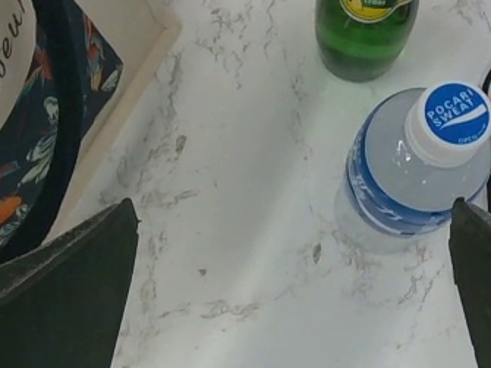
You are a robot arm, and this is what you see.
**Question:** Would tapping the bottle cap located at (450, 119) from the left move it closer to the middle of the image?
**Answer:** No

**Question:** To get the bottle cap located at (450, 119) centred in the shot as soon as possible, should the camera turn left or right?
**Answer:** Right

